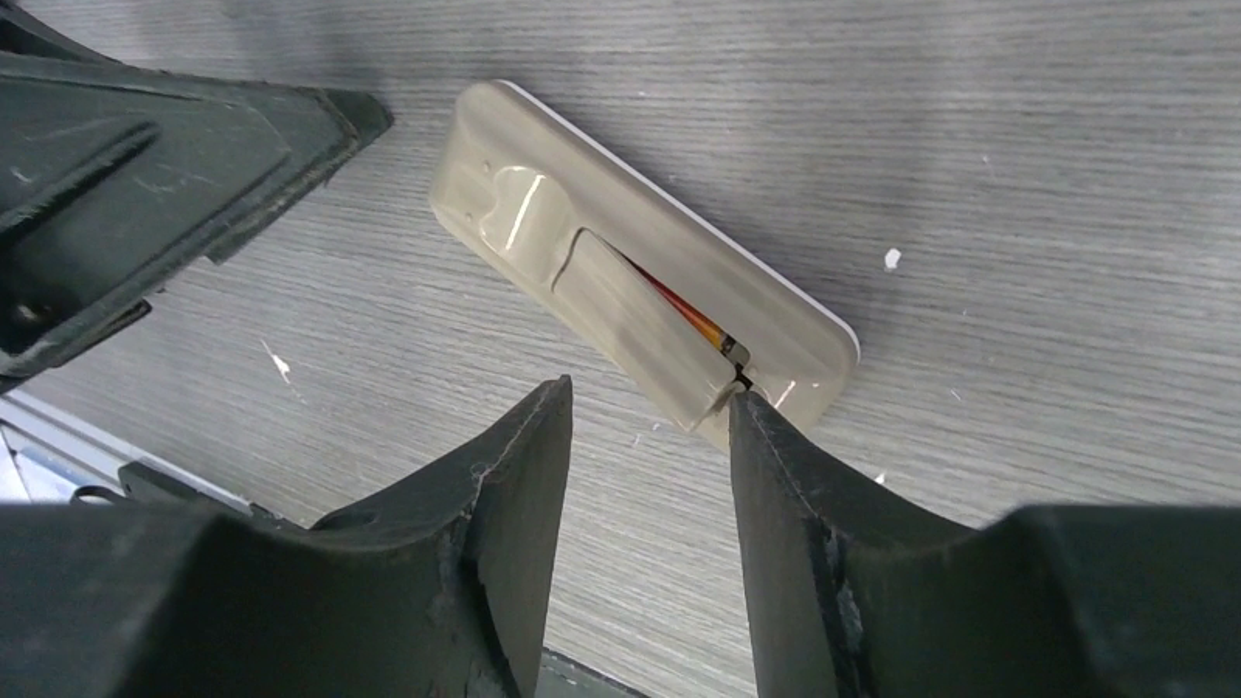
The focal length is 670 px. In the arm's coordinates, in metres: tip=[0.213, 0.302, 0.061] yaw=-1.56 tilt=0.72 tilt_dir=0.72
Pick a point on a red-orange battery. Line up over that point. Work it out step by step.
Red-orange battery: pixel (683, 307)
Spot straight below the gripper: (696, 367)
Gap right in the picture ≈ -0.006 m
Gap up in the picture ≈ 0.014 m
Picture right, in the arm's axes = (cos(yaw), sin(yaw)) = (cos(-1.56), sin(-1.56)) = (0.011, -1.000)
Picture up, in the arm's axes = (-sin(yaw), cos(yaw)) = (1.000, 0.011)
Move = gap right · picture right + gap up · picture up = -0.006 · (0.011, -1.000) + 0.014 · (1.000, 0.011) = (0.014, 0.006) m
Goal = tip + move = (0.213, 0.302) + (0.014, 0.006) = (0.227, 0.308) m
Distance to move = √(0.014² + 0.006²) = 0.015 m
Lined up already (within 0.02 m)? 0.015 < 0.02, so yes
